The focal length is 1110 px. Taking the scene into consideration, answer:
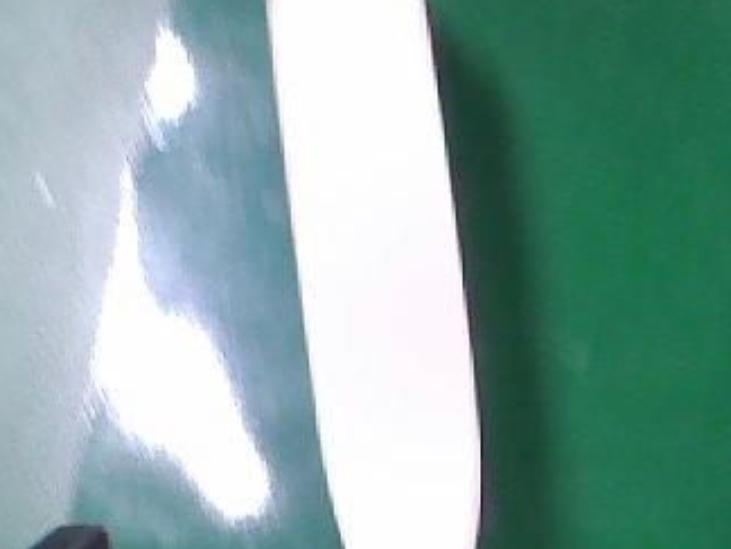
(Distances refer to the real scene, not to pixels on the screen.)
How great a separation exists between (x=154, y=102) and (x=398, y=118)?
0.10m

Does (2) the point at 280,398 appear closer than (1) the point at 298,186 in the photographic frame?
No

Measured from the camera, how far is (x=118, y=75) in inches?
13.52

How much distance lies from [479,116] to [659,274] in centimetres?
7.0

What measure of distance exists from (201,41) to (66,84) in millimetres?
43

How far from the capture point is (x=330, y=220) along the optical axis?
27.4cm

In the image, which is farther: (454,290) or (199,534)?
(199,534)

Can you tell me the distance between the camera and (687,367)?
0.31 m

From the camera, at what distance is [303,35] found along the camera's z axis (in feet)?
0.92

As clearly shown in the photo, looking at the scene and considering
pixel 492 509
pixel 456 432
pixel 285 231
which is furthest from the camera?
pixel 285 231

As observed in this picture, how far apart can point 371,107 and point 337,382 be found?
0.07 m

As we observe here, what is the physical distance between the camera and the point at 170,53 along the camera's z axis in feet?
1.12

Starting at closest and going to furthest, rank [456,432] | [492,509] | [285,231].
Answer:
[456,432], [492,509], [285,231]

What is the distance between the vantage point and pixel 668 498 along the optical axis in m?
0.30

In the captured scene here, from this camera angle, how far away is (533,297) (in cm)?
31.8

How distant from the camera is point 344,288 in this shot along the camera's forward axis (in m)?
0.27

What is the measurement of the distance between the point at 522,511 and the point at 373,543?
0.214ft

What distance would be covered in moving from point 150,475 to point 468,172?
12.7 cm

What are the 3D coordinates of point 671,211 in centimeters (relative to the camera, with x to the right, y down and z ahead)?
(8.8, -1.8, 31.9)

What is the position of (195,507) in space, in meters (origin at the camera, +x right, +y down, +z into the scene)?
(-0.048, 0.066, 0.319)

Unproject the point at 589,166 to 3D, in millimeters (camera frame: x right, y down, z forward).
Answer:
(66, -32, 324)

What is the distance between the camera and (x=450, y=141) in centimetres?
33.0
